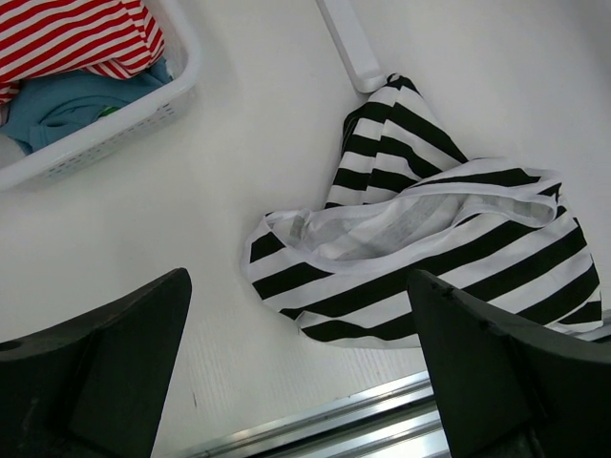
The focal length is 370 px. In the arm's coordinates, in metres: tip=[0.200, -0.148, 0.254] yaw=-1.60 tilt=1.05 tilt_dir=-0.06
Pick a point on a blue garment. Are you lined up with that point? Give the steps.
Blue garment: pixel (53, 105)
Spot straight below the gripper: (293, 293)
Offset right in the picture ≈ -0.225 m
Offset up in the picture ≈ 0.170 m
Picture right, in the arm's axes = (cos(yaw), sin(yaw)) = (cos(-1.60), sin(-1.60)) = (-0.029, -1.000)
Picture up, in the arm's axes = (-sin(yaw), cos(yaw)) = (1.000, -0.029)
Move = offset right × picture right + offset up × picture up = -0.225 × (-0.029, -1.000) + 0.170 × (1.000, -0.029) = (0.177, 0.220) m
New position = tip + move = (0.200, -0.148) + (0.177, 0.220) = (0.377, 0.072) m
Length of the move = √(0.177² + 0.220²) = 0.282 m
Lined up (within 0.02 m)? 0.282 ≥ 0.02, so no
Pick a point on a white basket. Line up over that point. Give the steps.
White basket: pixel (22, 171)
Spot straight below the gripper: (293, 293)
Offset right in the picture ≈ -0.218 m
Offset up in the picture ≈ 0.092 m
Picture right, in the arm's axes = (cos(yaw), sin(yaw)) = (cos(-1.60), sin(-1.60)) = (-0.029, -1.000)
Picture up, in the arm's axes = (-sin(yaw), cos(yaw)) = (1.000, -0.029)
Move = offset right × picture right + offset up × picture up = -0.218 × (-0.029, -1.000) + 0.092 × (1.000, -0.029) = (0.098, 0.215) m
New position = tip + move = (0.200, -0.148) + (0.098, 0.215) = (0.298, 0.067) m
Length of the move = √(0.098² + 0.215²) = 0.236 m
Lined up before moving (within 0.02 m)? 0.236 ≥ 0.02, so no
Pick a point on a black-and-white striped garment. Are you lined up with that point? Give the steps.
Black-and-white striped garment: pixel (489, 224)
Spot straight below the gripper: (293, 293)
Offset right in the picture ≈ 0.189 m
Offset up in the picture ≈ 0.067 m
Picture right, in the arm's axes = (cos(yaw), sin(yaw)) = (cos(-1.60), sin(-1.60)) = (-0.029, -1.000)
Picture up, in the arm's axes = (-sin(yaw), cos(yaw)) = (1.000, -0.029)
Move = offset right × picture right + offset up × picture up = 0.189 × (-0.029, -1.000) + 0.067 × (1.000, -0.029) = (0.062, -0.191) m
New position = tip + move = (0.200, -0.148) + (0.062, -0.191) = (0.262, -0.339) m
Length of the move = √(0.062² + (-0.191)²) = 0.201 m
Lined up (within 0.02 m)? 0.201 ≥ 0.02, so no
